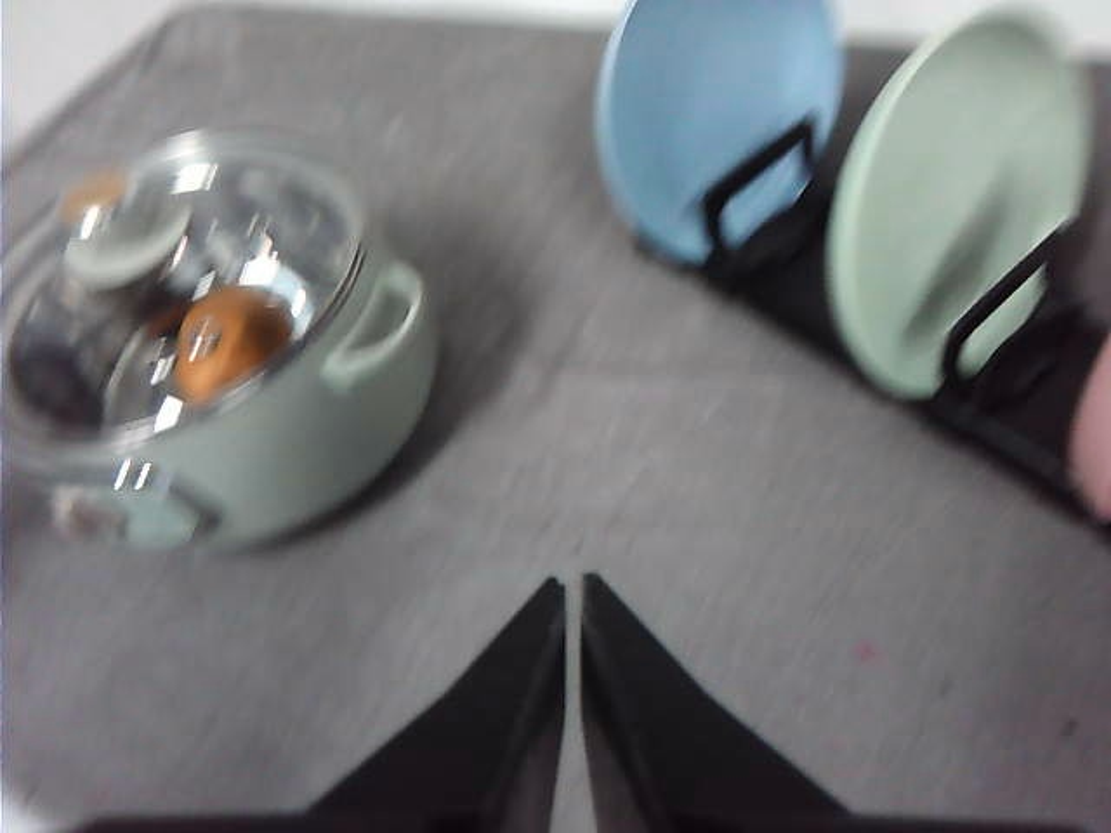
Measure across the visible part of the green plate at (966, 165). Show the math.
Physical size ≈ 18.7 cm
Edge pixels: (841, 327), (1063, 45)
Size in the image = √((1063 − 841)² + (327 − 45)²) = 359 px
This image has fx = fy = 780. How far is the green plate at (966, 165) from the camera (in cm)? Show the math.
Distance = focal length × physical size / size in the image = 780 × 18.7 / 359 = 40.6 cm
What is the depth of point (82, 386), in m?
0.504
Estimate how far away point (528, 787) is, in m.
0.080
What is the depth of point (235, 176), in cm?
51.1
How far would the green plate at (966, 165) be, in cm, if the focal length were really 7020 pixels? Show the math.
Distance = focal length × physical size / size in the image = 7020 × 18.7 / 359 = 365.7 cm
